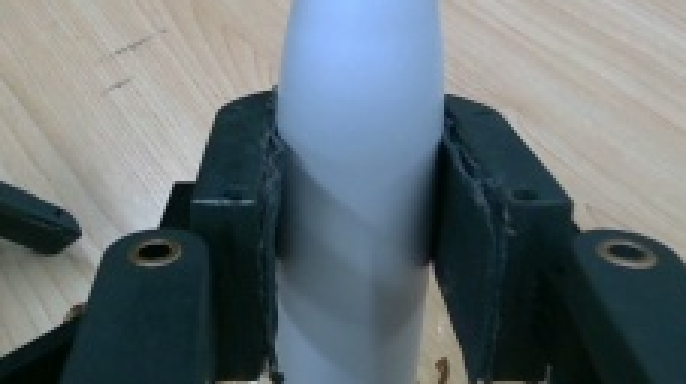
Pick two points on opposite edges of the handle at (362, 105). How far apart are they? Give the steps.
Physical size ≈ 2.3 cm
Endpoints: (276, 105), (442, 105)
Size in the image = 442 - 276 = 166 px
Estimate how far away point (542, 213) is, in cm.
7.3
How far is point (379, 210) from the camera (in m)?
0.09
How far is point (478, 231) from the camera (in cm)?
7.9
